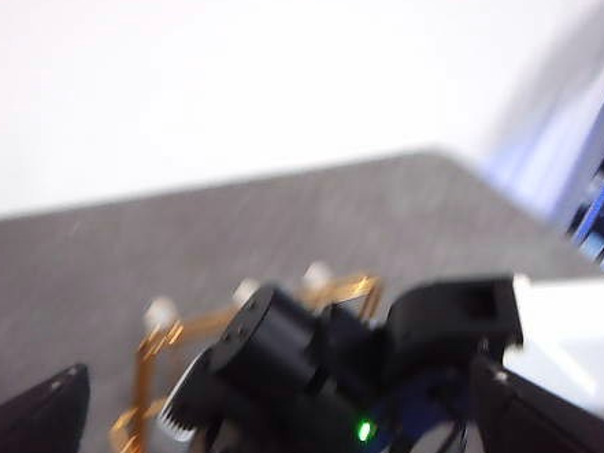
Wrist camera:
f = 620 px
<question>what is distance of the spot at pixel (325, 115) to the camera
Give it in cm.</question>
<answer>103.0</answer>
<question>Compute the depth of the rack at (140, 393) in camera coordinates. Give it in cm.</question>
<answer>50.5</answer>
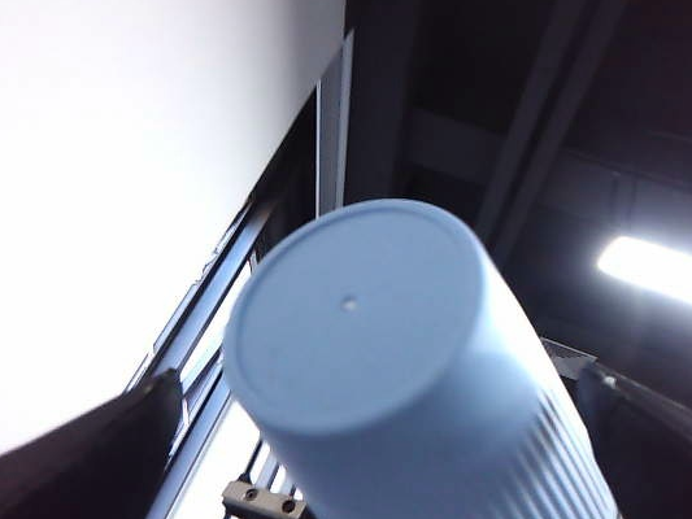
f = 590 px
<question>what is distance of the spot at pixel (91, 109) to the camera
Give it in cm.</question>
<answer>91.7</answer>
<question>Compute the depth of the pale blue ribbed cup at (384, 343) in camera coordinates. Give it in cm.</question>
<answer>10.2</answer>
